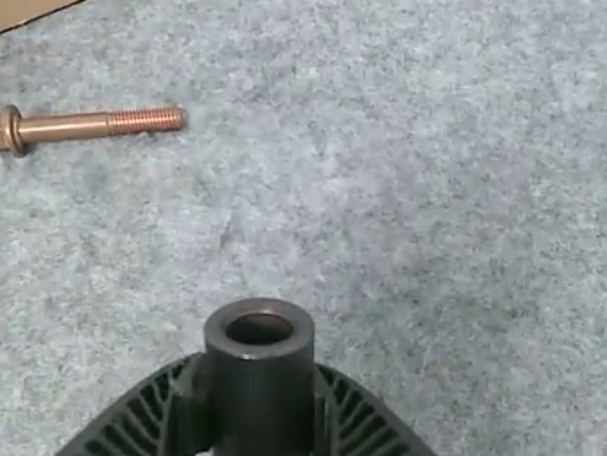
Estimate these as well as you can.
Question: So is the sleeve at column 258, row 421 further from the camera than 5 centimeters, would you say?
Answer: yes

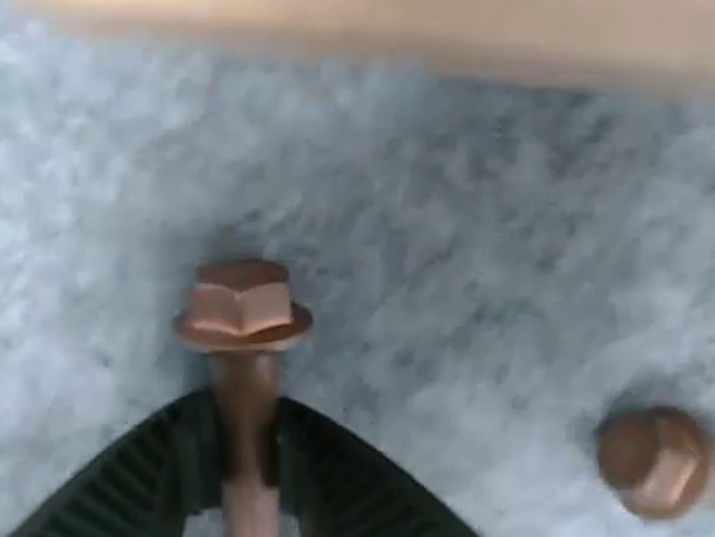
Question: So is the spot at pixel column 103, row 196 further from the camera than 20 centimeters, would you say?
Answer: no

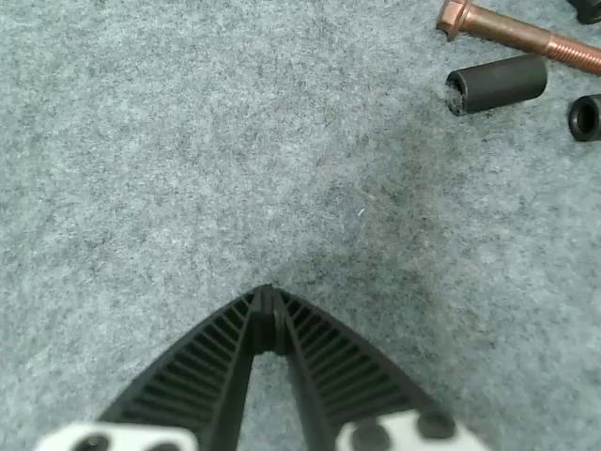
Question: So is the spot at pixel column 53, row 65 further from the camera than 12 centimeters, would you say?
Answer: yes

